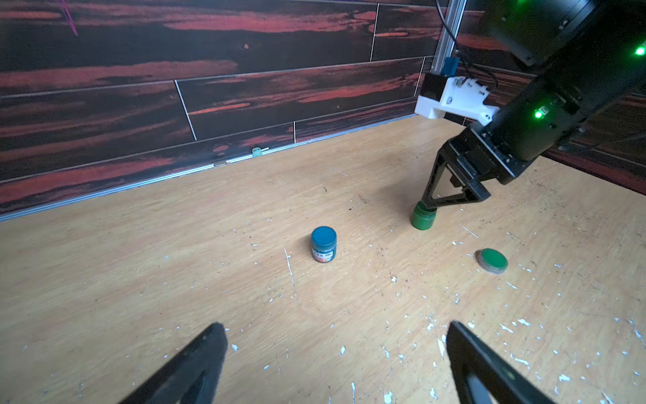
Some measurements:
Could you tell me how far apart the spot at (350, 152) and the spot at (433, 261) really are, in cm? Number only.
31.3
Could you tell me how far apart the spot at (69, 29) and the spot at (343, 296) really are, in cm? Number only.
49.5
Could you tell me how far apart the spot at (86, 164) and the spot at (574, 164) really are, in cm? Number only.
104.3
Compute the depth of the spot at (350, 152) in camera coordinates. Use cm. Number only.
54.2
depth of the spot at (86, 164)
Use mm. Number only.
397
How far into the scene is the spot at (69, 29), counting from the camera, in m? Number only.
0.308
